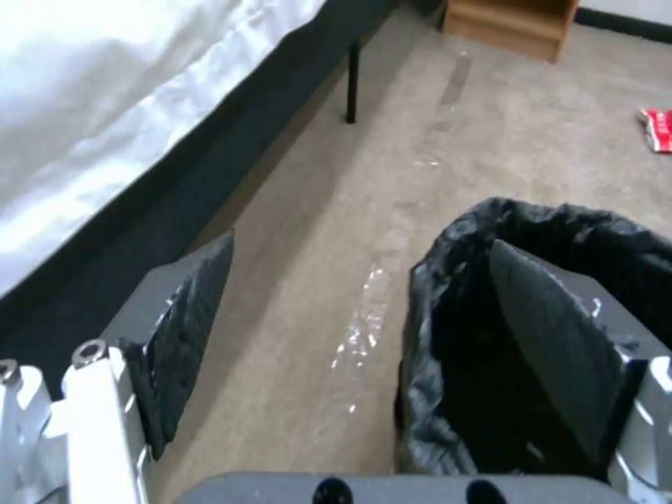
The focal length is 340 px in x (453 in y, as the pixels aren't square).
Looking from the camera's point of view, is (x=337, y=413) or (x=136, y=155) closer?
(x=136, y=155)

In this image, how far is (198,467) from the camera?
42.8 centimetres

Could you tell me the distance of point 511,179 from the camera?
2.606 ft

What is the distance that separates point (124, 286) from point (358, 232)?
0.445 meters

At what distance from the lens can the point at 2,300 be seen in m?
0.204

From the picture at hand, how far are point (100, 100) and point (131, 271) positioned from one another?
0.128m

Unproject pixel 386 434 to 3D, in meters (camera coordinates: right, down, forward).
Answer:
(0.073, 0.190, 0.463)

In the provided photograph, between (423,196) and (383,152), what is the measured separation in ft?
0.460

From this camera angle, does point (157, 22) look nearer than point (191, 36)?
Yes

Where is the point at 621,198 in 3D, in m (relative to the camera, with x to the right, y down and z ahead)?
(0.677, -0.089, 0.786)

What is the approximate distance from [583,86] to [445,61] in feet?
1.481

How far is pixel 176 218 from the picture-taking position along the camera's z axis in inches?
12.79

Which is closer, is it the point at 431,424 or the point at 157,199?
the point at 431,424

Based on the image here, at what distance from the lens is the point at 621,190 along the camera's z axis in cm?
79.9

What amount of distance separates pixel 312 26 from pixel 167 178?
10.86 inches

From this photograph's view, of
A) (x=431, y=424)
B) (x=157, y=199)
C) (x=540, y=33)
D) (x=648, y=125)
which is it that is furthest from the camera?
(x=540, y=33)

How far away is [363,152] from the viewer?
2.675 feet

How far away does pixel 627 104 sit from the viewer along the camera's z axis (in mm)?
1047

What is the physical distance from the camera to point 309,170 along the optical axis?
0.765m

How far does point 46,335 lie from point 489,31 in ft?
4.569

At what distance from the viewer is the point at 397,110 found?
0.932m

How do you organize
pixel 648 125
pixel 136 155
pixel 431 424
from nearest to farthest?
1. pixel 431 424
2. pixel 136 155
3. pixel 648 125

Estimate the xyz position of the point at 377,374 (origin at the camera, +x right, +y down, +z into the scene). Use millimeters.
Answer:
(66, 141, 509)
